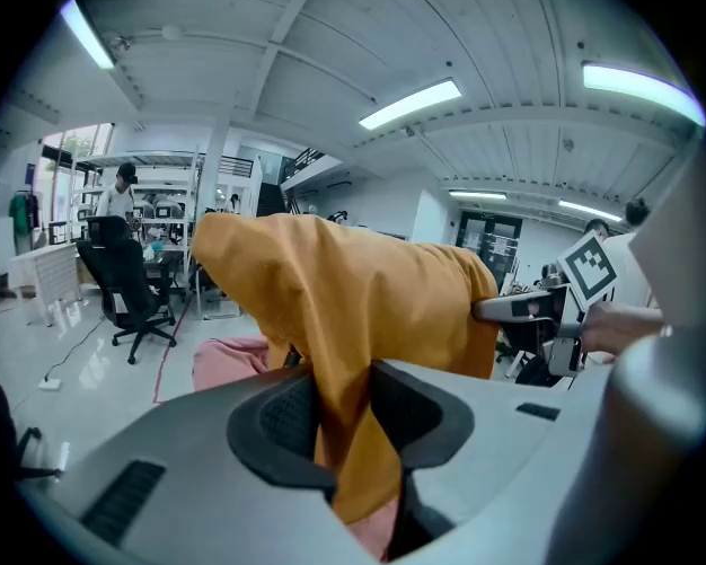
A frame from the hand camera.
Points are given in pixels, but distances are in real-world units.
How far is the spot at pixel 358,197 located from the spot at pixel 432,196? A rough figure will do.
Around 2.0 m.
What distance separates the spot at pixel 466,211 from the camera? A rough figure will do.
Around 4.5 m.
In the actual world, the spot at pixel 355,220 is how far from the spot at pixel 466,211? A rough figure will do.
Around 3.5 m.
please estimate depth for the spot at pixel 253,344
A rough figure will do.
Around 0.3 m.
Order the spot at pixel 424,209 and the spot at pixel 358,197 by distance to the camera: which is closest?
The spot at pixel 424,209.
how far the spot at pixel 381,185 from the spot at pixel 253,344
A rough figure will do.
Around 4.4 m.
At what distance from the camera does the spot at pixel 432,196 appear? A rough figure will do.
Around 3.4 m.
